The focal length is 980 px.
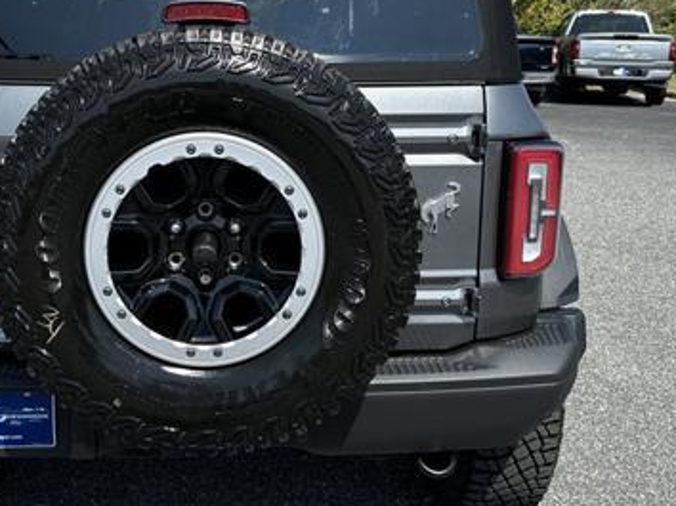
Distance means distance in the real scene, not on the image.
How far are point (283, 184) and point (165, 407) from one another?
60 cm

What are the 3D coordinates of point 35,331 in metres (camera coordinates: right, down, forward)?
(-0.71, 0.19, 2.27)

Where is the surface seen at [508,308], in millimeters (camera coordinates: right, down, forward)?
(474, 152, 2835)

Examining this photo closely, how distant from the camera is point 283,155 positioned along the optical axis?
231 cm

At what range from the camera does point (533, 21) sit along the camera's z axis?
38472 mm

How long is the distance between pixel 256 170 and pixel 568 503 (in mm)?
1865

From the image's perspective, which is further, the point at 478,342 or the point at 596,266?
the point at 596,266

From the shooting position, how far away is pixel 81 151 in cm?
220

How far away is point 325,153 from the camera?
229cm

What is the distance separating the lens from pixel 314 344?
237 centimetres

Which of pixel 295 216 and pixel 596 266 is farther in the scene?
pixel 596 266

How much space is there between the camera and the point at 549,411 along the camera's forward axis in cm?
279

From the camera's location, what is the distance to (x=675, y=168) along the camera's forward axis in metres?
11.6

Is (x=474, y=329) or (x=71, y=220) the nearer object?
(x=71, y=220)

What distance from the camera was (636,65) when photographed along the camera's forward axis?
1957 cm

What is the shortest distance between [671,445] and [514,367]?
158 centimetres

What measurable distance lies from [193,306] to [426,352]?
2.39 ft

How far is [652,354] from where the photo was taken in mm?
5135

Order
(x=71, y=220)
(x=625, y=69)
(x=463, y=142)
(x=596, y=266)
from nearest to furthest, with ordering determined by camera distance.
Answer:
(x=71, y=220), (x=463, y=142), (x=596, y=266), (x=625, y=69)

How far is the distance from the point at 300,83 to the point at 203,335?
2.18 ft

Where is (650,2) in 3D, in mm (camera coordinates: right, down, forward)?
(12050, -9741, 39041)

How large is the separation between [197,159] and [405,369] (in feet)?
2.68

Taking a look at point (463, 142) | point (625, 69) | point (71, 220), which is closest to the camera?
point (71, 220)
